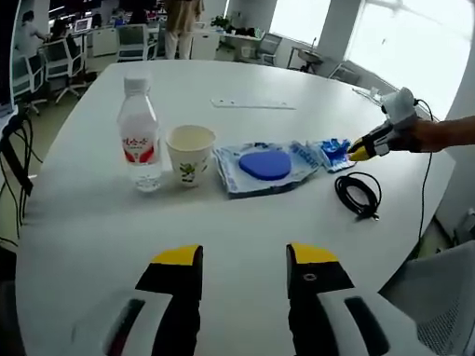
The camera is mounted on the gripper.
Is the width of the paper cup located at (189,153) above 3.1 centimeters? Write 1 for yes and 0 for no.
1
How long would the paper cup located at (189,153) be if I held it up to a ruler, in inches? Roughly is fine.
4 inches
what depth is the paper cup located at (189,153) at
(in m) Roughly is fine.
0.25 meters
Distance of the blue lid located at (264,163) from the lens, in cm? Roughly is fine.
37 centimeters
